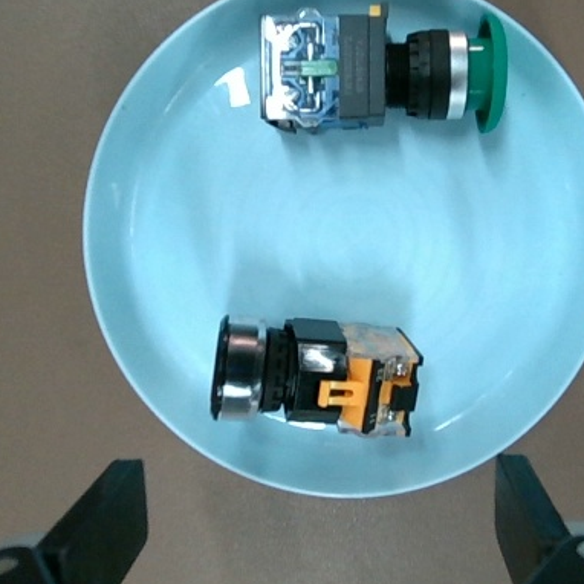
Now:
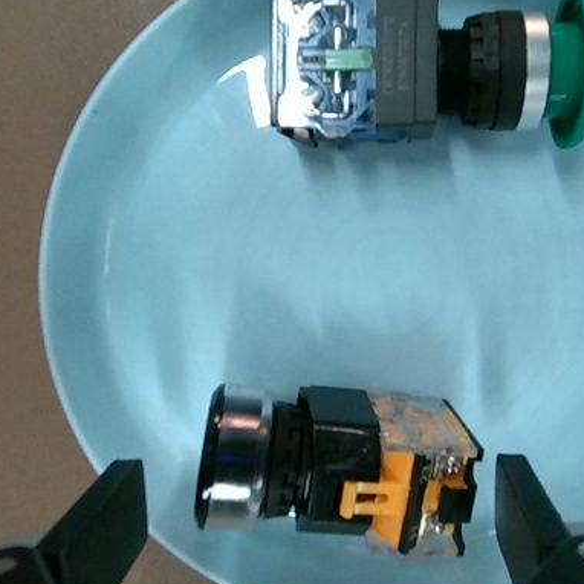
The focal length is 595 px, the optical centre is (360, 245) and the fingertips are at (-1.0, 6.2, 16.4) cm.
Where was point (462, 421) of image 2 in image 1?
[410, 342]
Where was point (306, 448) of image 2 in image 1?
[292, 359]
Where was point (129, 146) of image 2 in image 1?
[148, 133]
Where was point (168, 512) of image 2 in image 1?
[188, 418]
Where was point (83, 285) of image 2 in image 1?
[116, 243]
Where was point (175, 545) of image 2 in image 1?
[195, 441]
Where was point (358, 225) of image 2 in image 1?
[329, 194]
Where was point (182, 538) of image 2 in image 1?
[200, 435]
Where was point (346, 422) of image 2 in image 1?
[321, 340]
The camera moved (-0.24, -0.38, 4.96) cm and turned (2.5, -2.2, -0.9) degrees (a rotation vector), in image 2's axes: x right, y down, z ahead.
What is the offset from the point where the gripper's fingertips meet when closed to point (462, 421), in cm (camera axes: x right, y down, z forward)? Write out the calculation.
In image 1: (410, 342)
Lens distortion: small
Without the rotation = (410, 342) rotated by (-2.5, 2.2, 0.9) degrees = (432, 370)
Parallax in y = 370 − 421 = -51 px
Pixels from centre = 370 − 245 = 125 px
Depth = (focal length × move down − pixels from centre × move ahead) / parallax = (595 × (-0.38) − 125 × 4.96) / (-51) = (-226.1 − 620) / (-51) = -846.1 / (-51) = 16.6 cm
Right of the camera = (x − centre x) × depth / focal length = (462 − 360) × 16.6 / 595 = 2.8 cm
Down from the camera = (y − centre y) × depth / focal length = (421 − 245) × 16.6 / 595 = 4.9 cm
Offset = (right, down, depth) − fingertips = (2.8, 4.9, 16.6) − (-1.0, 6.2, 16.4) = (3.8, -1.3, 0.2) cm
Would the fingertips close on that exact spot? maybe
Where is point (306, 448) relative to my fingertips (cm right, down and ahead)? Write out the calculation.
In image 1: (292, 359)
Lens distortion: small
Without the rotation = (292, 359) rotated by (-2.5, 2.2, 0.9) degrees = (313, 385)
Parallax in y = 385 − 448 = -63 px
Pixels from centre = 385 − 245 = 140 px
Depth = (focal length × move down − pixels from centre × move ahead) / parallax = (595 × (-0.38) − 140 × 4.96) / (-63) = (-226.1 − 694.4) / (-63) = -920.5 / (-63) = 14.6 cm
Right of the camera = (x − centre x) × depth / focal length = (306 − 360) × 14.6 / 595 = -1.3 cm
Down from the camera = (y − centre y) × depth / focal length = (448 − 245) × 14.6 / 595 = 5.0 cm
Offset = (right, down, depth) − fingertips = (-1.3, 5.0, 14.6) − (-1.0, 6.2, 16.4) = (-0.3, -1.2, -1.8) cm
Would the fingertips close on that exact spot? maybe
